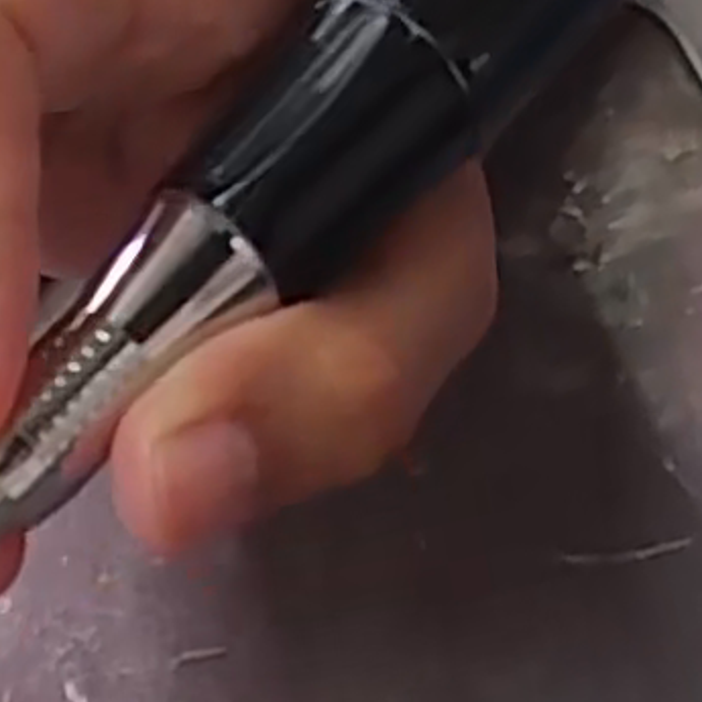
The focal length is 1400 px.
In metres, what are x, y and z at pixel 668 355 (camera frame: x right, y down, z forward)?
(0.054, 0.000, 0.253)

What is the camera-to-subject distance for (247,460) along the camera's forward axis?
0.143 meters

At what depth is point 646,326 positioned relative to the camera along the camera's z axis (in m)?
0.257

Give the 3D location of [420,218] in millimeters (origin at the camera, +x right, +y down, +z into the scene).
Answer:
(8, -15, 164)

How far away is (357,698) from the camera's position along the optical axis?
20.8 centimetres

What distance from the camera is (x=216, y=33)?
0.509 feet

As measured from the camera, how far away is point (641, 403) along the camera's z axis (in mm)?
244

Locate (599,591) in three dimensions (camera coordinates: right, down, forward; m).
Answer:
(0.037, 0.036, 0.223)

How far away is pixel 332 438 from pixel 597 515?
94 millimetres

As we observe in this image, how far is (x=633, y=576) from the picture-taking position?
225 mm

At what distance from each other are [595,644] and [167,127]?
10.3cm

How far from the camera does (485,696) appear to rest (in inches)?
8.28

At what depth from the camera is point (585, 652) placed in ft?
0.708

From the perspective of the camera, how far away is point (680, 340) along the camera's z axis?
10.05 inches

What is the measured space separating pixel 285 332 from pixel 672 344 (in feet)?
0.407
